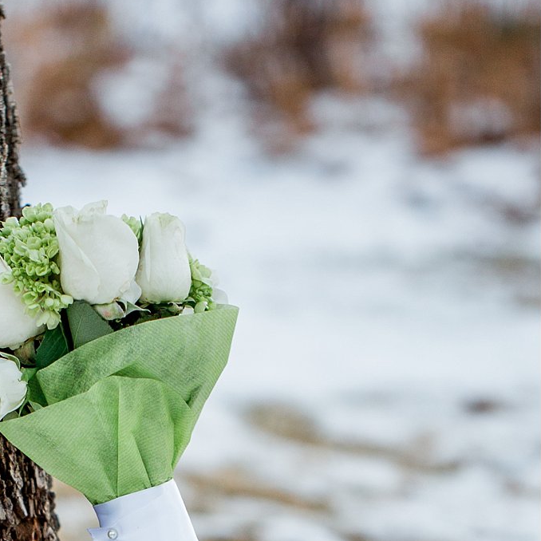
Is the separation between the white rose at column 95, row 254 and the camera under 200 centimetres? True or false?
true
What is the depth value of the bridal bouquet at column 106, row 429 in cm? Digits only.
73.6
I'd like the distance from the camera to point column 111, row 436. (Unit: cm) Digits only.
73.8
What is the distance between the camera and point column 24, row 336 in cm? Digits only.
73.6
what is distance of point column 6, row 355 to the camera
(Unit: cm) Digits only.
73.8
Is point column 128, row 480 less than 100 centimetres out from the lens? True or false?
true
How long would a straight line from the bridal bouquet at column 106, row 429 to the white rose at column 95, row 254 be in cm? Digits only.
9.3
